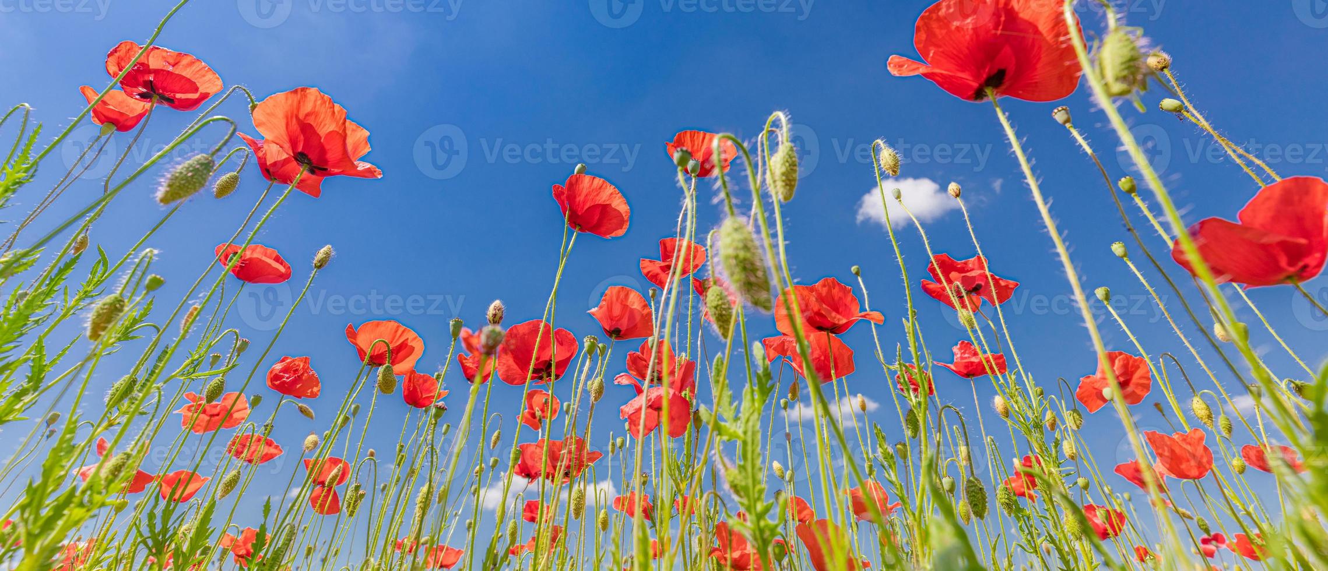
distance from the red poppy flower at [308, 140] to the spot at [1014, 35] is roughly 27.1 centimeters
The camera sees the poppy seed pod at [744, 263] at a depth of 15.9 centimeters.
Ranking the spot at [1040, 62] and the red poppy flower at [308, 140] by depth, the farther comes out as the red poppy flower at [308, 140].
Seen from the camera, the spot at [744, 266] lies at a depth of 16.0 centimeters.
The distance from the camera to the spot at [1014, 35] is 19.4 centimeters.
